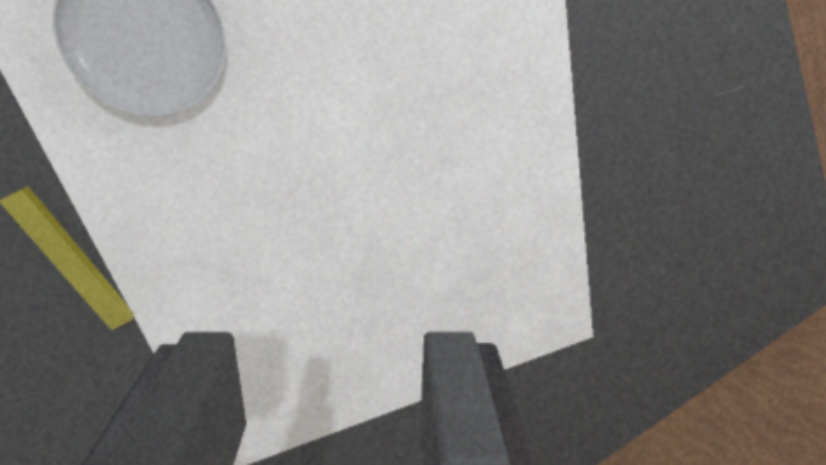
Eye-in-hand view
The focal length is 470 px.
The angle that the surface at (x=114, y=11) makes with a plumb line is 90 deg.
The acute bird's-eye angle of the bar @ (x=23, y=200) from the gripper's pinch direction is 66 deg.
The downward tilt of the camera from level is 61 deg.
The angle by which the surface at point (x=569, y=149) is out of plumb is 89 deg.
